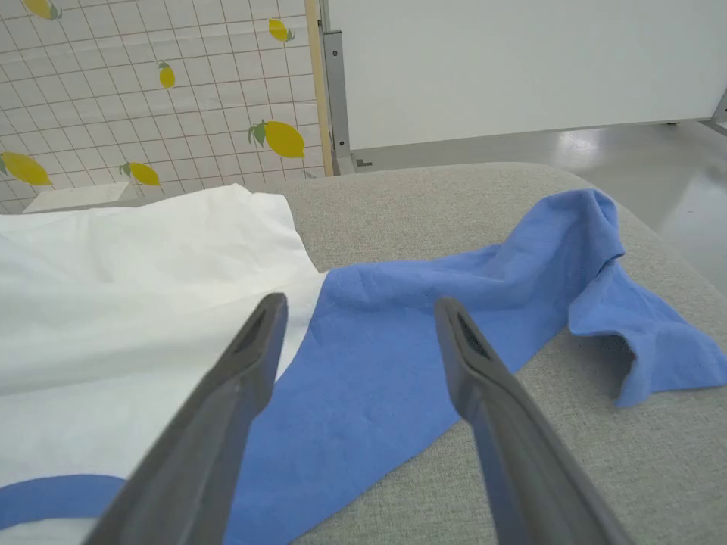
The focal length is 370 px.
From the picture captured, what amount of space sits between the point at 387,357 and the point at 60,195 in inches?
37.07

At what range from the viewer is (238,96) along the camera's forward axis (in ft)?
2.386

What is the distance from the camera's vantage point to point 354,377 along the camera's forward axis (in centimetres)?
20.0

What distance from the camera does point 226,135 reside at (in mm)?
777

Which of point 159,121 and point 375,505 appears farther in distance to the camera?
point 159,121

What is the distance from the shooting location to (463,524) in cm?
15.3

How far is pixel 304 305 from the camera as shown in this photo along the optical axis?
21.6cm

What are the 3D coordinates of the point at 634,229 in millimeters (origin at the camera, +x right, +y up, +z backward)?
(238, 38, -332)

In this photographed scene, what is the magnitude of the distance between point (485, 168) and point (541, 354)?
239 millimetres

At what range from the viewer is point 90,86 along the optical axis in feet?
2.216

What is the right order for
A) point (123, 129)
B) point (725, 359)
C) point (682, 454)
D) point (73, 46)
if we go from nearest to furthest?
1. point (682, 454)
2. point (725, 359)
3. point (73, 46)
4. point (123, 129)

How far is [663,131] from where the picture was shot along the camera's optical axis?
1.217m

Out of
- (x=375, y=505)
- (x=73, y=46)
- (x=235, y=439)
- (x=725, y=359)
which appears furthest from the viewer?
(x=73, y=46)

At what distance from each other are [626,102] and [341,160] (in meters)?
0.801

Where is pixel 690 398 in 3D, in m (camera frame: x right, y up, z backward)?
(0.181, -0.070, -0.207)

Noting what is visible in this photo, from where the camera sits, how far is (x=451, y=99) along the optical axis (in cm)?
95.9

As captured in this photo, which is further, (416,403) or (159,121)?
(159,121)

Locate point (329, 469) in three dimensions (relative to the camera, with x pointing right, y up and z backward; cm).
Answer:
(-1.5, -8.8, -16.5)

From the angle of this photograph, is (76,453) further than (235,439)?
Yes

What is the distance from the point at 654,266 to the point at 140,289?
370mm

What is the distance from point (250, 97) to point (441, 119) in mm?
507

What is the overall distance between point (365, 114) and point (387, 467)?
0.931 metres

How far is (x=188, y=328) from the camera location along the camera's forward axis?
7.98 inches
